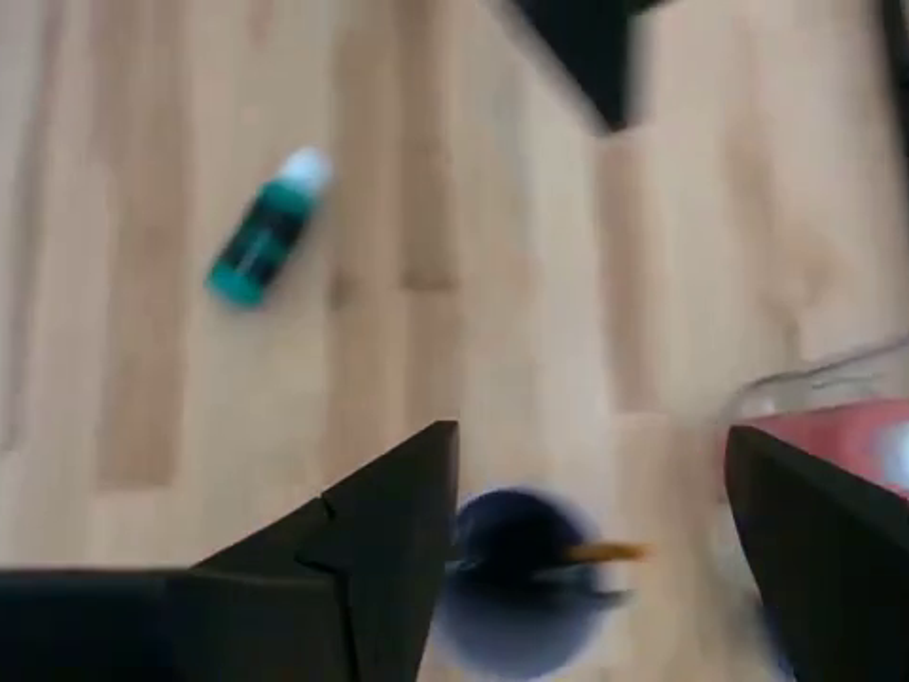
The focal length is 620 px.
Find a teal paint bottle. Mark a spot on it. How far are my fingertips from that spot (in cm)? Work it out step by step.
Where the fingertips would meet: pixel (594, 450), depth ≈ 10.9 cm
Teal paint bottle: pixel (252, 258), depth ≈ 36.0 cm
Ahead = object depth - fingertip depth = 36.0 - 10.9 = 25.1 cm
Right of the fingertips ≈ -17.7 cm
Down from the fingertips ≈ -7.0 cm
Total distance = sqrt(ahead^2 + right^2 + down^2) = sqrt(25.1^2 + (-17.7)^2 + (-7.0)^2) = 31.5 cm
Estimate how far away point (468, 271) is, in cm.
39.9
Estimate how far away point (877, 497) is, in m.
0.077
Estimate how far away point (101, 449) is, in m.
0.358
